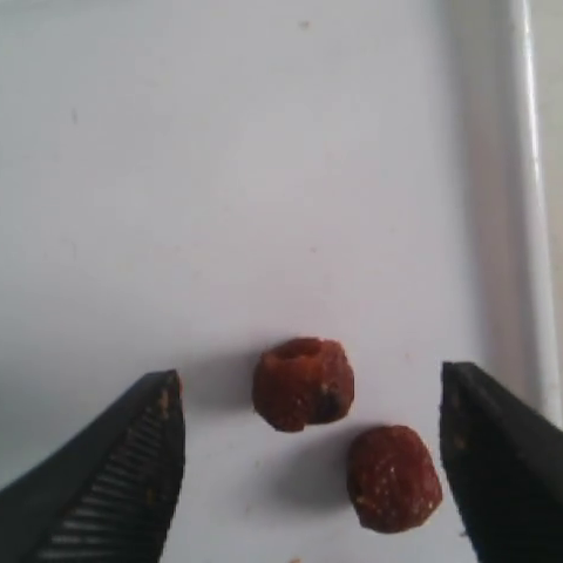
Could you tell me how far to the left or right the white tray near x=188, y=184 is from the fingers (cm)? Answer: 3.1 centimeters left or so.
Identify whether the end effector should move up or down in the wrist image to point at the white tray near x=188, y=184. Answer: Looks like up.
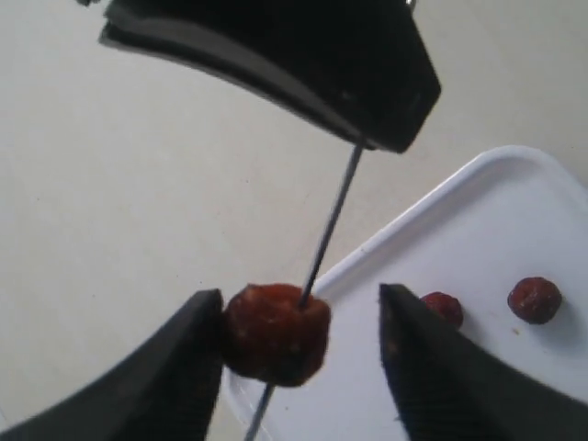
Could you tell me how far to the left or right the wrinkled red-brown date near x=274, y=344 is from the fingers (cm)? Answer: 0.6 centimeters left or so.
